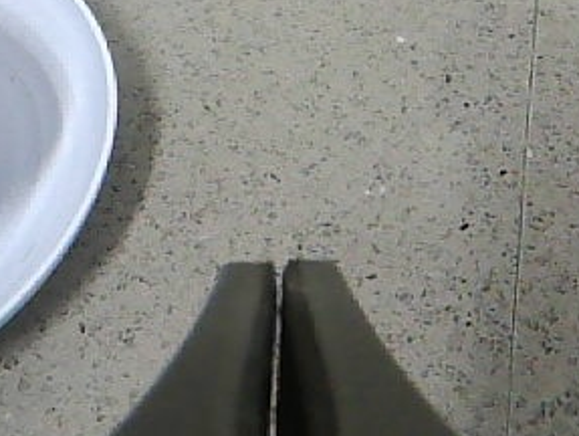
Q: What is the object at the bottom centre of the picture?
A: It looks like the two dark fingers of a gripper, held close together.
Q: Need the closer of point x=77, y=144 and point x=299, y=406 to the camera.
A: point x=299, y=406
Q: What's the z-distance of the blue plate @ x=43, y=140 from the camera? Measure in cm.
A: 34.8 cm
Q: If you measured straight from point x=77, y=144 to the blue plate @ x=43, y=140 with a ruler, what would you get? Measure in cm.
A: 1.7 cm
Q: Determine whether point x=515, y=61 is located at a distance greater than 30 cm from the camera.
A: yes
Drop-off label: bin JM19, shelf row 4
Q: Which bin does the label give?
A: Bin JM19
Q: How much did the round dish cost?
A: The photo can't show what it cost, so I can't tell.
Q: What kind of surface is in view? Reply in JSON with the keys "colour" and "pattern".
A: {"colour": "greyish beige", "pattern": "dark speckles"}
